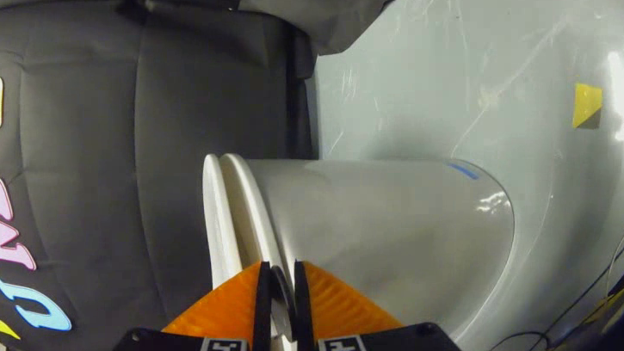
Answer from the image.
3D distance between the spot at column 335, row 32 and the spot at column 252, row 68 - 25.4 centimeters
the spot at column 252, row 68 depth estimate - 68.7 centimeters
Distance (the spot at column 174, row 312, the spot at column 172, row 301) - 6.1 centimeters
